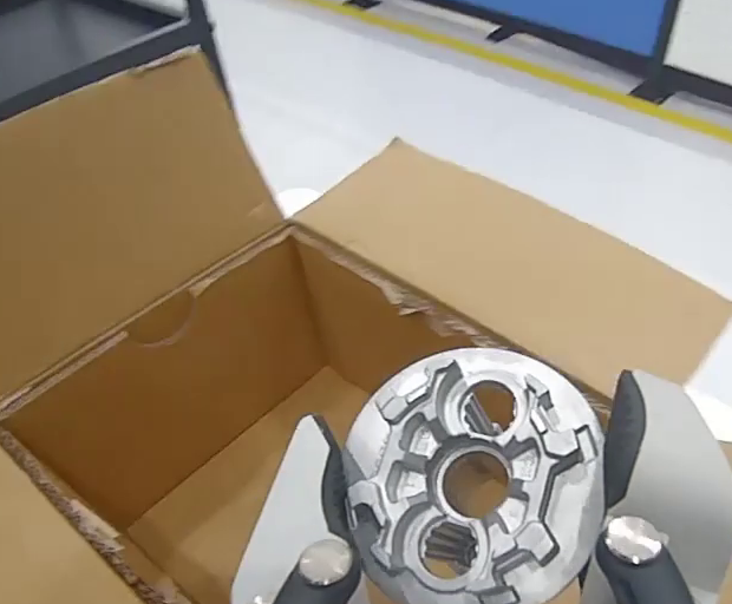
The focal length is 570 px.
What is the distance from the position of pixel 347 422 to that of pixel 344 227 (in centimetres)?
16.8

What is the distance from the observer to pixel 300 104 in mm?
2287

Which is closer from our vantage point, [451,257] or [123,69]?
[451,257]

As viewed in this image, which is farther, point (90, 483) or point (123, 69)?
point (123, 69)

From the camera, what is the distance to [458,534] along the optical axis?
0.099 meters

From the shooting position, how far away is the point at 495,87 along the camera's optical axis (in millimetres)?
2317

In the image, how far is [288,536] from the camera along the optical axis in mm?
96

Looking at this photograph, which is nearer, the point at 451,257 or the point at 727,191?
the point at 451,257

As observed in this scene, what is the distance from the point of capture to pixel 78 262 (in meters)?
0.382

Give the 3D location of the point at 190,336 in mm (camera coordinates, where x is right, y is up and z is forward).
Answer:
(-124, -29, 442)

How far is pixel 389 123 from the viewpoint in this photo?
2.161m

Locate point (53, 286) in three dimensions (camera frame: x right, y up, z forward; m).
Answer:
(-0.179, 0.006, 0.375)

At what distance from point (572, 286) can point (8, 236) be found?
326 mm

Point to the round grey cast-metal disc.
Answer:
(476, 501)

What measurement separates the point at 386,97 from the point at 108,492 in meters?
2.081

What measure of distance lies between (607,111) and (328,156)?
3.488 ft

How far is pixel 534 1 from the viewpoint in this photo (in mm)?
2360

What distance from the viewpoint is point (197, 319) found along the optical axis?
0.440 m
